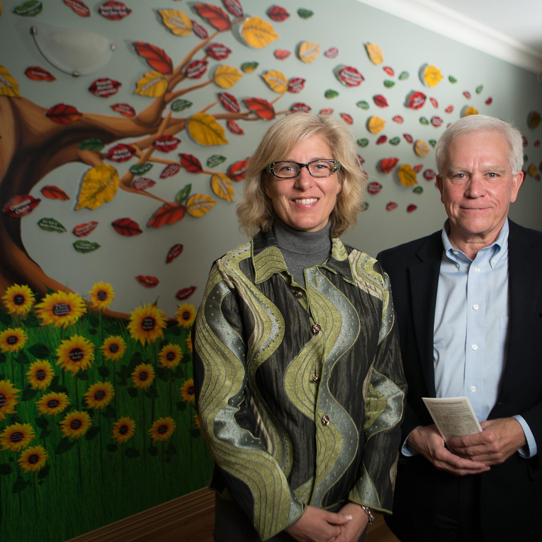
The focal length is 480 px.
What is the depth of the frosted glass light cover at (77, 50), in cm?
190.1
